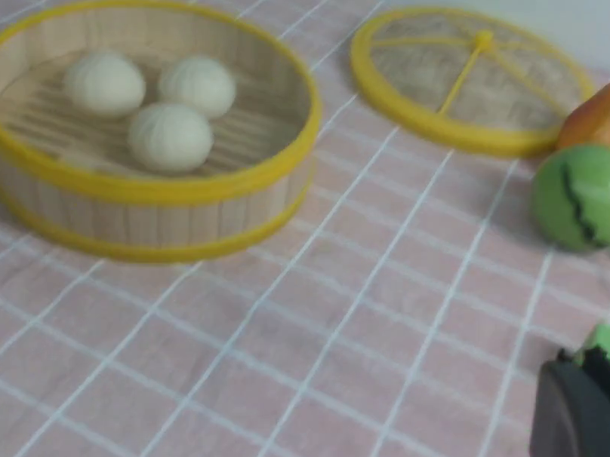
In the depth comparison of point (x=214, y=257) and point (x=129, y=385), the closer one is point (x=129, y=385).
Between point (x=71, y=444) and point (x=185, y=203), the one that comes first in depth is point (x=71, y=444).
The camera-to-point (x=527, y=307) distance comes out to 44.5 centimeters.
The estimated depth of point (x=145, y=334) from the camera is 39.0 centimeters.
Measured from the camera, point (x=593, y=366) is 10.4 centimeters away.
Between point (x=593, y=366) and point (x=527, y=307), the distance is 35.6 centimeters.
